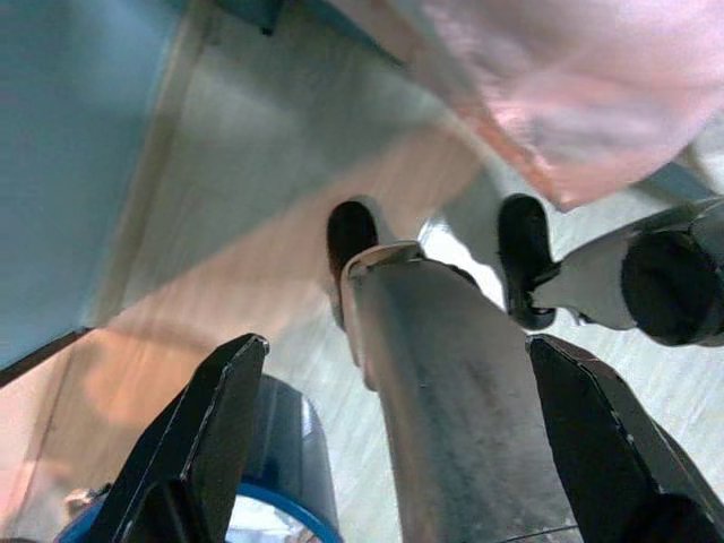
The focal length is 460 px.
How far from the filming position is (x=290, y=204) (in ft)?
2.06

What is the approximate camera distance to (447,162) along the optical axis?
622 mm

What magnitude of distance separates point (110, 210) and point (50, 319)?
0.14m

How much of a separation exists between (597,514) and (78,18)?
1.466 ft

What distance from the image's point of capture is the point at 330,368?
67.6cm

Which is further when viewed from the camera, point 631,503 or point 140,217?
point 140,217

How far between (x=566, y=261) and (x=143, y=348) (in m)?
0.57

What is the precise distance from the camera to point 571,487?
0.09m

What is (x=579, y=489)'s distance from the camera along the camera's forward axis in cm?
8.8

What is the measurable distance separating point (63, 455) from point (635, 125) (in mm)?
808

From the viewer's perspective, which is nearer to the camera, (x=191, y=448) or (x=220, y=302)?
(x=191, y=448)

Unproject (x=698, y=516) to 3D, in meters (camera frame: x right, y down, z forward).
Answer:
(0.048, 0.036, 0.067)

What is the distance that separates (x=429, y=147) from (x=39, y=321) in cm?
50.0

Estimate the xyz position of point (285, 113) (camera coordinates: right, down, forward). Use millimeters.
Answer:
(-106, -200, 596)

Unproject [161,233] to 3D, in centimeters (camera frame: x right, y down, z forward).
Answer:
(-27.5, -4.7, 61.3)

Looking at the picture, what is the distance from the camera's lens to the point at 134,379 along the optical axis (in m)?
0.65

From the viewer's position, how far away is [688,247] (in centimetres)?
30.1

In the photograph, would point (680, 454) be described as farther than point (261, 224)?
No

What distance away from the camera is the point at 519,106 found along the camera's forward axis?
7.23 inches

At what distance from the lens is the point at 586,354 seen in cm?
9.4

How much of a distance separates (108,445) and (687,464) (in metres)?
0.77
